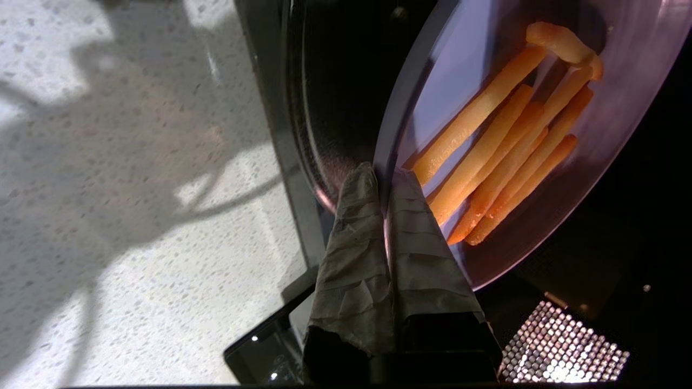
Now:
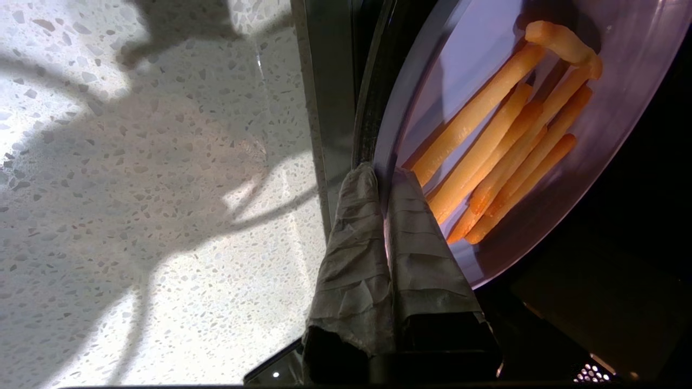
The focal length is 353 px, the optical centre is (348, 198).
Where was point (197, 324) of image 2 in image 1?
[167, 295]
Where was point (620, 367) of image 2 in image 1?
[572, 301]
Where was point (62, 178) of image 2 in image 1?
[8, 140]
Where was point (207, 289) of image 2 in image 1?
[173, 258]
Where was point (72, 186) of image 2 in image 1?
[19, 150]
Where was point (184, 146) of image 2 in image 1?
[131, 110]
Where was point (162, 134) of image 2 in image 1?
[108, 98]
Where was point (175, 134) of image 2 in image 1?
[121, 97]
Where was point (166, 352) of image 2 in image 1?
[138, 324]
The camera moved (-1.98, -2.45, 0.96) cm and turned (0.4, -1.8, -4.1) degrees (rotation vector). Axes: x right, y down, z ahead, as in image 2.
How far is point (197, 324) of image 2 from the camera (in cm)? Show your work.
In image 1: (167, 295)
Lens distortion: small
Without the rotation = (167, 295) rotated by (-0.4, 1.8, 4.1) degrees = (174, 283)
Parallax in y = 283 - 324 = -41 px
Pixels from centre = 283 - 198 = 85 px
Depth = (focal length × move down - pixels from centre × move ahead) / parallax = (353 × (-2.45) - 85 × 0.96) / (-41) = (-864.85 - 81.6) / (-41) = -946.45 / (-41) = 23.1 cm
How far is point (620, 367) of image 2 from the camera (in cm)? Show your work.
In image 1: (572, 301)
Lens distortion: small
Without the rotation = (572, 301) rotated by (-0.4, 1.8, 4.1) degrees = (580, 322)
Parallax in y = 322 - 367 = -45 px
Pixels from centre = 322 - 198 = 124 px
Depth = (focal length × move down - pixels from centre × move ahead) / parallax = (353 × (-2.45) - 124 × 0.96) / (-45) = (-864.85 - 119.04) / (-45) = -983.89 / (-45) = 21.9 cm
